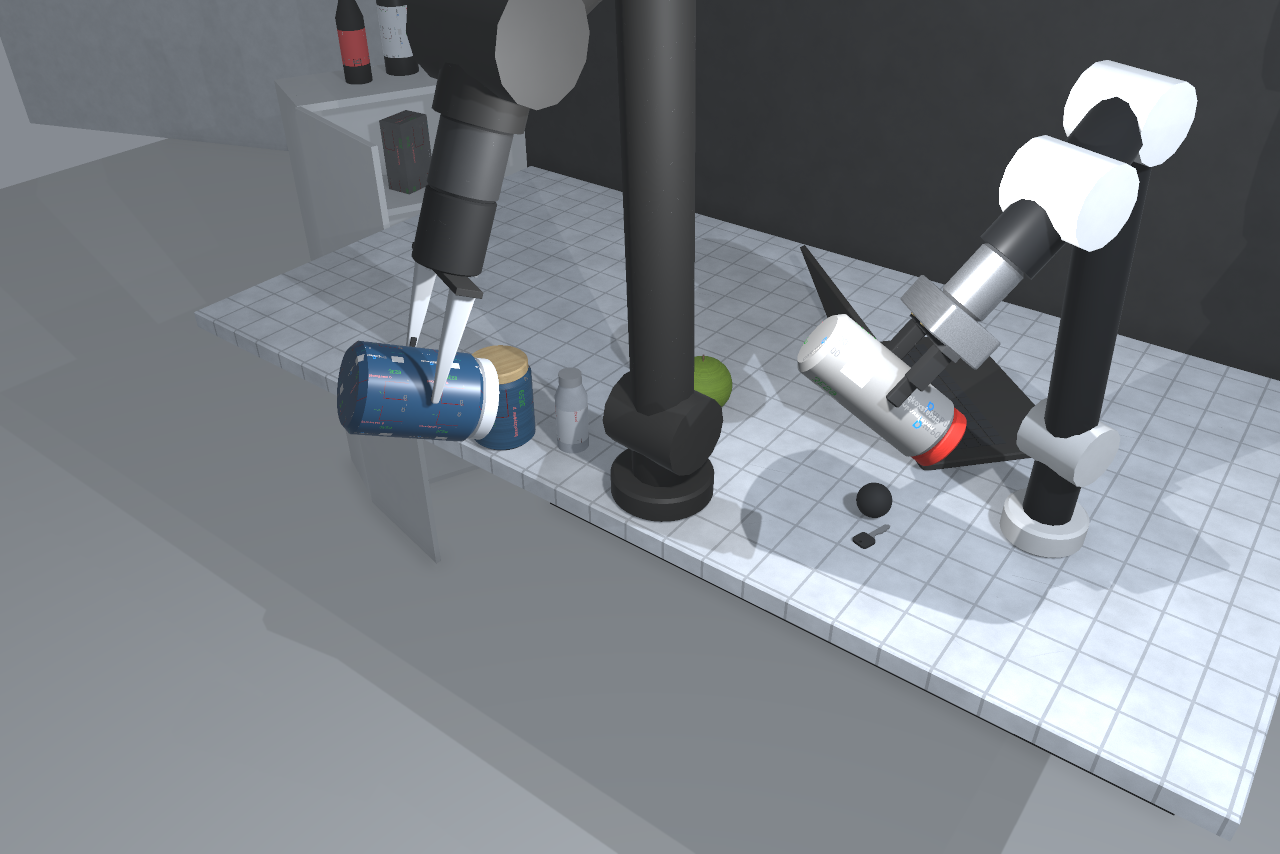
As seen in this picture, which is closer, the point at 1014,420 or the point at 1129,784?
the point at 1129,784

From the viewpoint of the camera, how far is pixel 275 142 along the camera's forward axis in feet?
16.438

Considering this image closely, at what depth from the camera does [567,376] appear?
4.261 ft

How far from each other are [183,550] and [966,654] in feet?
7.107

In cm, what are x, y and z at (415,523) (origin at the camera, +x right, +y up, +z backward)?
(-56.5, -24.3, -257.1)

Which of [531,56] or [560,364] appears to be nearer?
[531,56]

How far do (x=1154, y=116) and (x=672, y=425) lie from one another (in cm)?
56.1

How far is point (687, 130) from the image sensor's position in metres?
0.988

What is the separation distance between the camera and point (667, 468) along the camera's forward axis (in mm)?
1199

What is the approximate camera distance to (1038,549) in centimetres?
117.4

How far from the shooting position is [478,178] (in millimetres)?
818

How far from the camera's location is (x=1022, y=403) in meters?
1.424

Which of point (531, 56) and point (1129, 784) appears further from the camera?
point (1129, 784)

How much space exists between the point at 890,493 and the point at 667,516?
269mm

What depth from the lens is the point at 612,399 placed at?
121.0 centimetres

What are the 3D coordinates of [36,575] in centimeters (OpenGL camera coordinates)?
(-150.1, -36.9, -253.9)

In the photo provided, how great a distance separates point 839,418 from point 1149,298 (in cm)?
54.7
